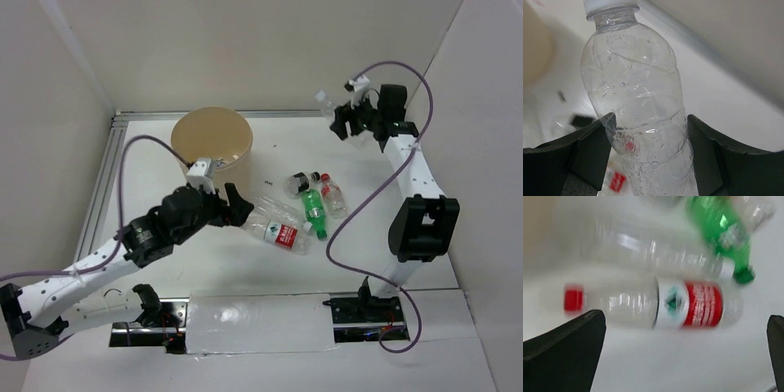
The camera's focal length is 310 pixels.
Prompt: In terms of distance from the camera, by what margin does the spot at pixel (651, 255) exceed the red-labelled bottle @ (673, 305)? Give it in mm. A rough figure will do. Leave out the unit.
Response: 74

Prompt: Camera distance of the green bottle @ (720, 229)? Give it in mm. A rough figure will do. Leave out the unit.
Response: 428

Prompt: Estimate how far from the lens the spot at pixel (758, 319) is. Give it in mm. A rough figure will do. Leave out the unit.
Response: 475

